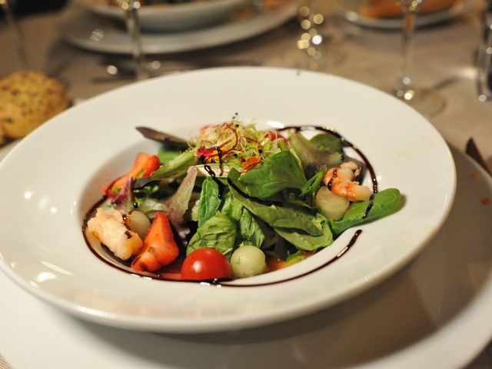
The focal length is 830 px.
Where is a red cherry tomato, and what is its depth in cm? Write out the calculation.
Location: (206, 265)
Edges: (181, 266), (231, 267)
Size in the image = sqrt((231 - 181)^2 + (267 - 266)^2) = 50 px
Physical size ≈ 2.8 cm
Distance = focal length * physical size / size in the image = 830 * 2.8 / 50 = 46.5 cm
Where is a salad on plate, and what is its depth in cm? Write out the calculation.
Location: (235, 202)
Edges: (83, 227), (394, 188)
Size in the image = sqrt((394 - 83)^2 + (227 - 188)^2) = 313 px
Physical size ≈ 18.9 cm
Distance = focal length * physical size / size in the image = 830 * 18.9 / 313 = 50.1 cm
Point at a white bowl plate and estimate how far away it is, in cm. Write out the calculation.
Location: (168, 41)
Edges: (64, 36), (295, 13)
Size in the image = sqrt((295 - 64)^2 + (36 - 13)^2) = 232 px
Physical size ≈ 22.8 cm
Distance = focal length * physical size / size in the image = 830 * 22.8 / 232 = 81.6 cm
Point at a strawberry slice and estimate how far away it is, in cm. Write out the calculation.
Location: (157, 246)
Edges: (147, 270), (167, 217)
Size in the image = sqrt((167 - 147)^2 + (270 - 217)^2) = 57 px
Physical size ≈ 3.4 cm
Distance = focal length * physical size / size in the image = 830 * 3.4 / 57 = 49.5 cm
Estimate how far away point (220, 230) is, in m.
0.492
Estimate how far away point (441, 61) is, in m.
0.768
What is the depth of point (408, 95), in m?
0.703
